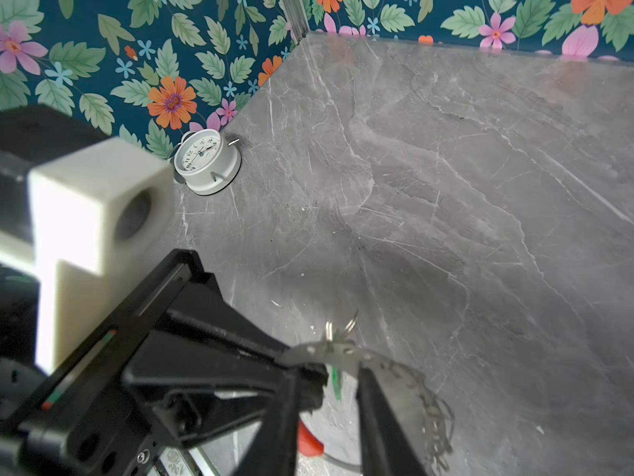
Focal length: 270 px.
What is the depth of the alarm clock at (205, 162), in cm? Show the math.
True size ~ 11.6 cm
Endpoints: (194, 192), (218, 132)
Apparent size = sqrt((218 - 194)**2 + (192 - 132)**2) = 65 px
Distance from the camera = focal length * true size / apparent size = 270 * 11.6 / 65 = 48.2 cm
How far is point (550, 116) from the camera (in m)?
0.380
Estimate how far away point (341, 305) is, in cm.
34.2
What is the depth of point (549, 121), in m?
0.376
